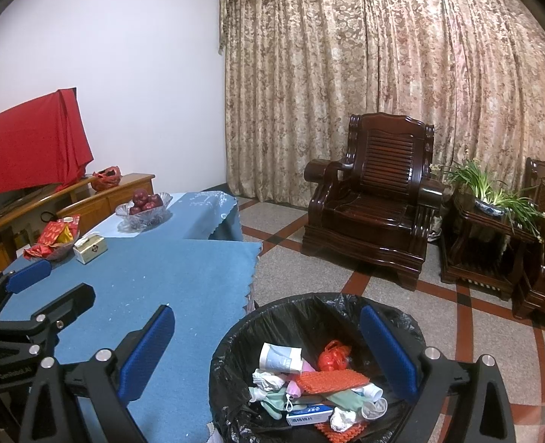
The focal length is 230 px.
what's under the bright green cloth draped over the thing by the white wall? the cloth draped there is red, not green, and it hides most of whatever is under it.
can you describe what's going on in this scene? it's a living room with dark wooden chairs, a potted plant and long patterned curtains. a blue-covered table stands on the left, and a bin lined with a black bag and holding assorted rubbish is in front. parts of a gripper show at the left and right edges.
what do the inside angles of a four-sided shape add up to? they add up to 360 degrees.
Checking: how far is the surface at [341, 420] from my camera right now? 0.26 m.
Range to the table at [177, 284]? 0.53 m.
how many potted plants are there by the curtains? just one
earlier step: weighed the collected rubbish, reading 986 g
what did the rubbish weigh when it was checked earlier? it weighed 986 g.
